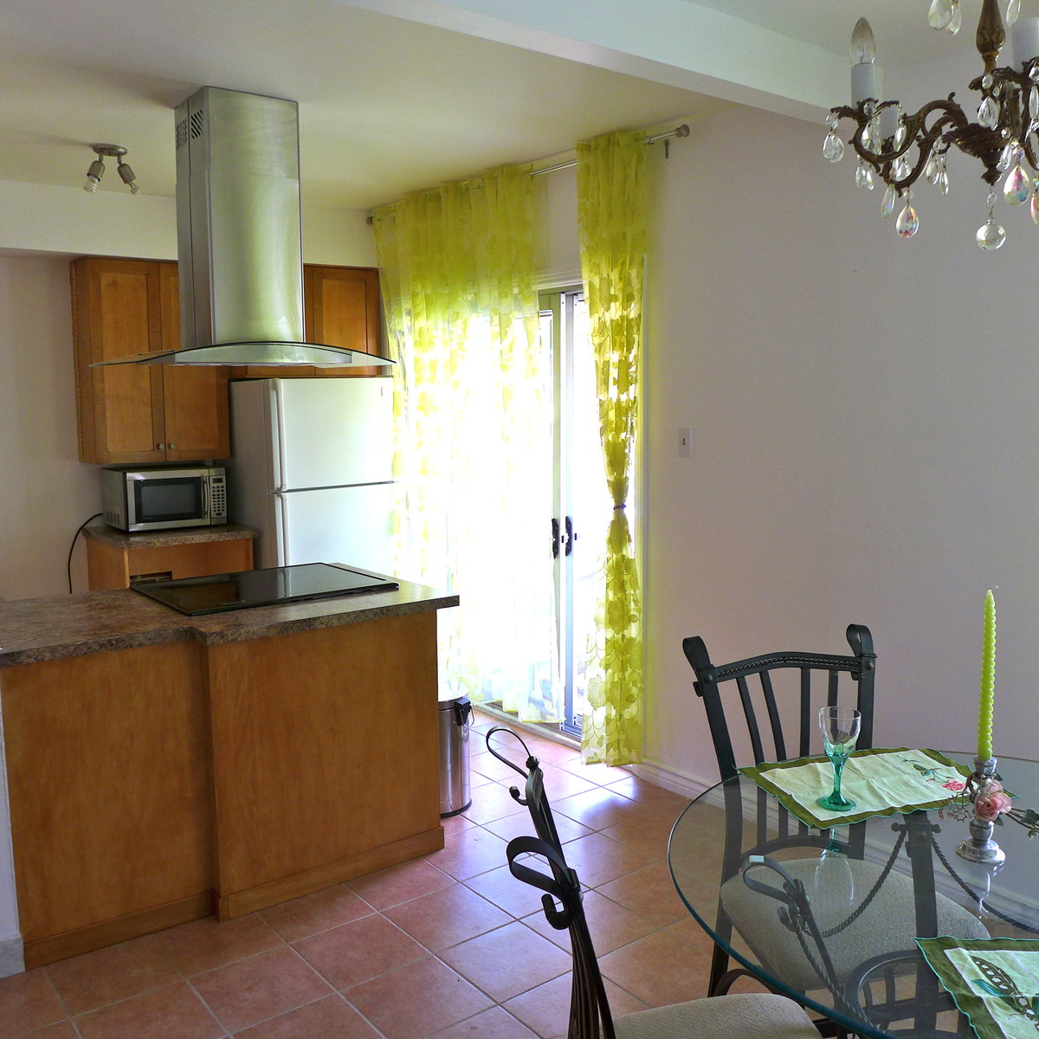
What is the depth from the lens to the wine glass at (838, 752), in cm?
193.8
